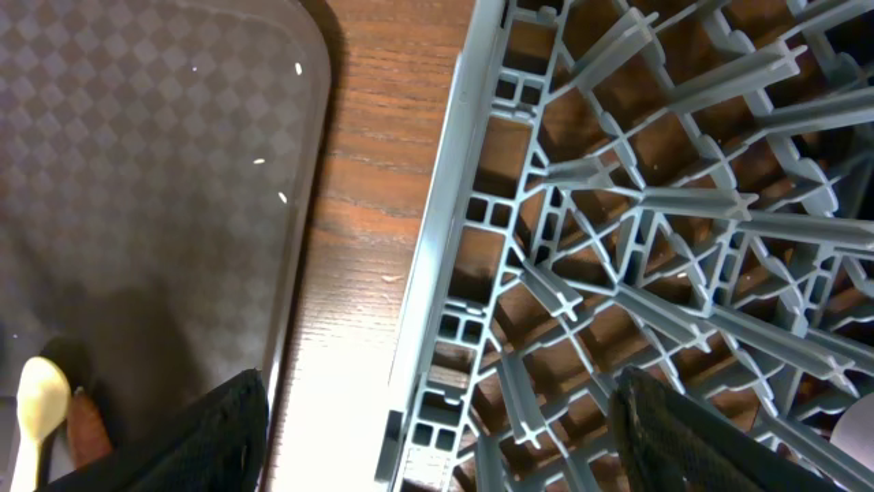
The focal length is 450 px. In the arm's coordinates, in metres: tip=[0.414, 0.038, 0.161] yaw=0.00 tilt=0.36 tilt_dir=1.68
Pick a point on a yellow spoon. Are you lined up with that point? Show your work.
Yellow spoon: at (44, 387)
Spot straight below the gripper: (442, 301)
Error right in the image ≈ -0.248 m
Error up in the image ≈ -0.070 m
Image right, in the arm's axes = (cos(yaw), sin(yaw)) = (cos(0.00), sin(0.00)) = (1.000, 0.000)
Image up, in the arm's axes = (-sin(yaw), cos(yaw)) = (0.000, 1.000)
Move = error right × image right + error up × image up = -0.248 × (1.000, 0.000) + (-0.070) × (0.000, 1.000) = (-0.248, -0.070) m
New position = tip + move = (0.414, 0.038) + (-0.248, -0.070) = (0.166, -0.032) m
Length of the move = √((-0.248)² + (-0.070)²) = 0.258 m
Lined up (within 0.02 m)? 0.258 ≥ 0.02, so no
